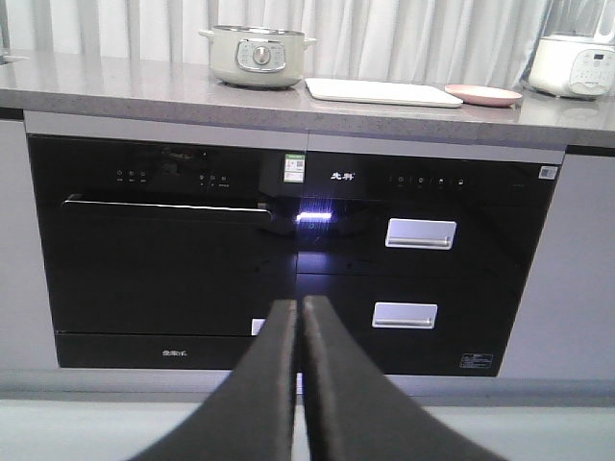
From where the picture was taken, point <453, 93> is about 126.4cm away.
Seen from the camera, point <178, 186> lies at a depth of 106.4cm.
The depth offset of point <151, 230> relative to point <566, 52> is -34.3cm.
